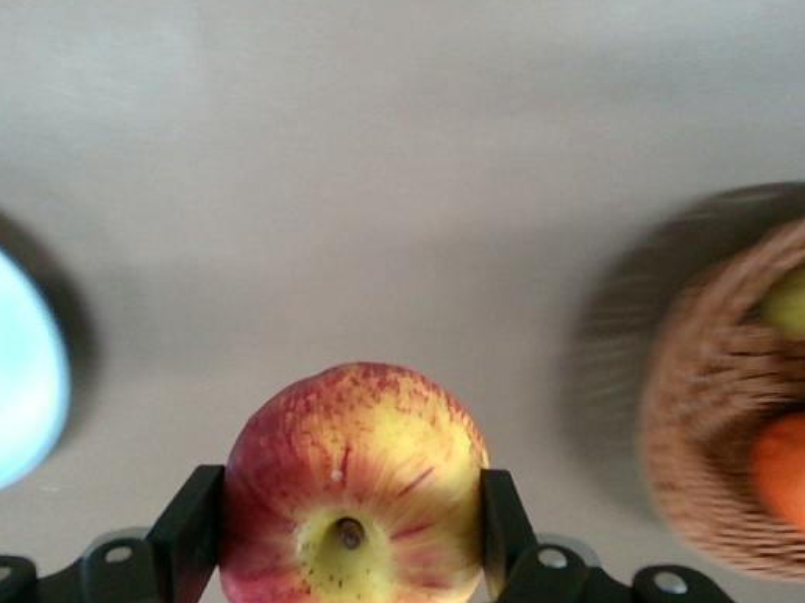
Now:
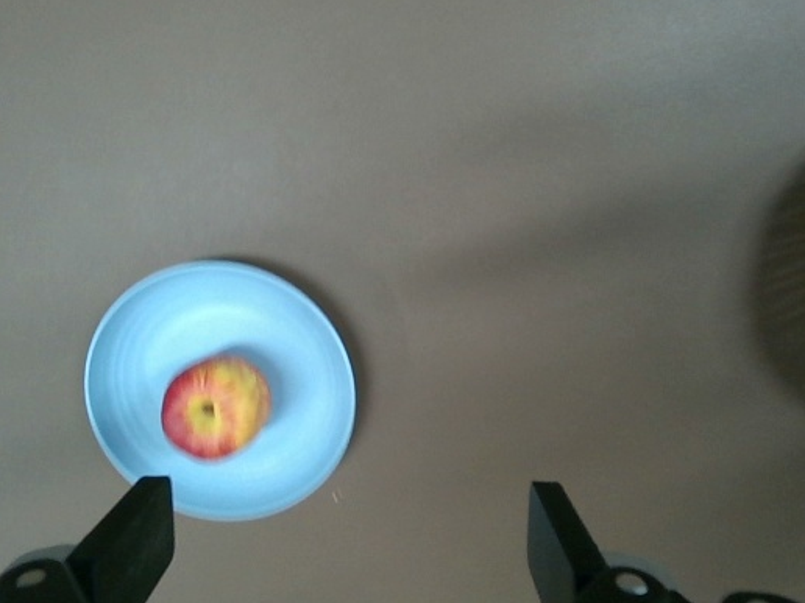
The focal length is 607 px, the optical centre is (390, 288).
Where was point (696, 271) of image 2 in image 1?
[506, 323]
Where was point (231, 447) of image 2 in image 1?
out of view
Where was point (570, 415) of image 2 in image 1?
hidden
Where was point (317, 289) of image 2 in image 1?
[40, 248]
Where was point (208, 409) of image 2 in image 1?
out of view
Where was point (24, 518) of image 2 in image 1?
out of view
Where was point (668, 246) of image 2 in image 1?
[479, 288]
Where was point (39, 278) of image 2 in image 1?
out of view
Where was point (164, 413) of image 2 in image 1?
out of view
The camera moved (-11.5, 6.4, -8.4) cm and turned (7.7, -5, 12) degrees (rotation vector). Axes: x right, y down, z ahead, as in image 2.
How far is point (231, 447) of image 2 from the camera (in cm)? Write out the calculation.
Same point in image 1: out of view, so can't triangulate
Estimated depth: about 40.7 cm
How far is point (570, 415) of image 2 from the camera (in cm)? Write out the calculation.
Same point in image 1: hidden, so can't triangulate
Estimated depth: about 46.9 cm
